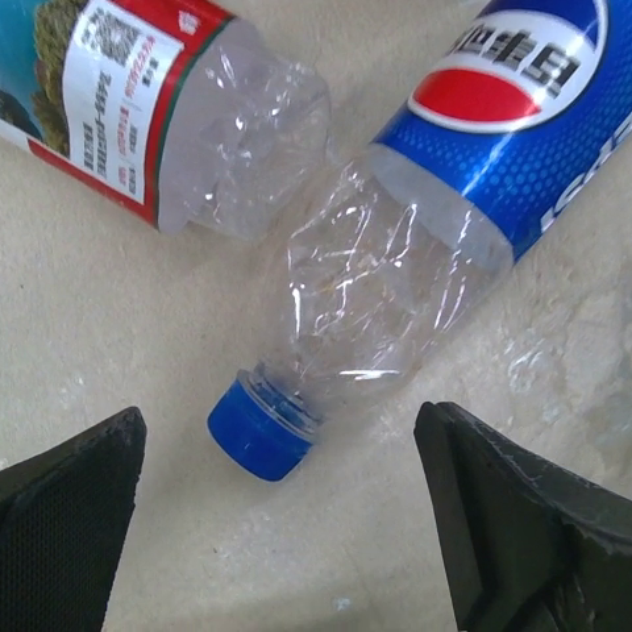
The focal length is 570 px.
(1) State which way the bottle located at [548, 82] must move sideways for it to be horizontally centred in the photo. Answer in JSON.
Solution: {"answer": "left"}
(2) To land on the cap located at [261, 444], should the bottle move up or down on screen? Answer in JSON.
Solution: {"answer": "down"}
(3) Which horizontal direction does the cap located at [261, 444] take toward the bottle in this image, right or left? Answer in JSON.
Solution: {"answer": "right"}
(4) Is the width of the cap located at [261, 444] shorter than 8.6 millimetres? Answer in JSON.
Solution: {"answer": false}
